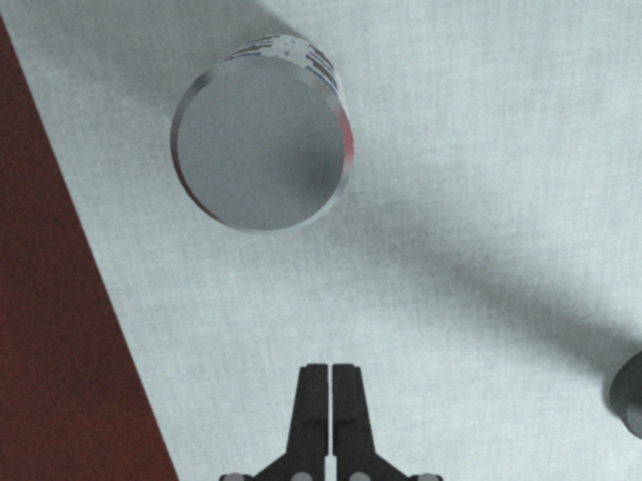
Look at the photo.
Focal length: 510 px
which one is more distant the spot at pixel (91,259) or the can located at (265,137)
Options: the can located at (265,137) | the spot at pixel (91,259)
Answer: the spot at pixel (91,259)
How much distance separates the camera from the spot at pixel (357,17)?
Options: 0.409 m | 0.873 m | 0.598 m | 0.280 m
Answer: 0.280 m
Which object has the greater depth, the spot at pixel (611,454) or the spot at pixel (62,11)?
Options: the spot at pixel (611,454) | the spot at pixel (62,11)
Answer: the spot at pixel (611,454)
how about the spot at pixel (571,90), is it farther than 0.2 m from the camera
Options: Yes | No
Answer: Yes
Find the distance between the can located at (265,137) and the spot at pixel (611,454).
Options: 0.738 m | 0.414 m | 2.348 m | 1.317 m
Answer: 0.414 m
ok so the spot at pixel (23,168) and the spot at pixel (412,228), which one is further away from the camera in this shot
Options: the spot at pixel (412,228) | the spot at pixel (23,168)
Answer: the spot at pixel (23,168)
Judging from the image, how far is the spot at pixel (571,90) from the spot at pixel (62,11)?
Options: 0.291 m | 0.962 m | 0.529 m
Answer: 0.291 m
Give the 3D distance separating the spot at pixel (23,168) and the spot at pixel (357,17).
Options: 0.925 m | 0.585 m
Answer: 0.925 m
